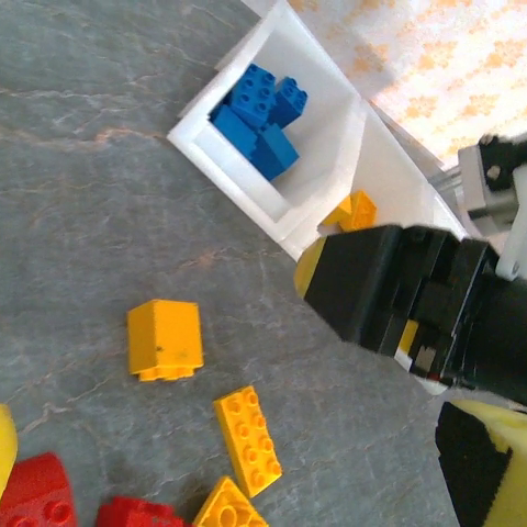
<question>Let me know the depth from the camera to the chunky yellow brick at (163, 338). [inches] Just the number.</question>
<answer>10</answer>
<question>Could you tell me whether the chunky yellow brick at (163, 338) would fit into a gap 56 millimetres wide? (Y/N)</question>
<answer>Y</answer>
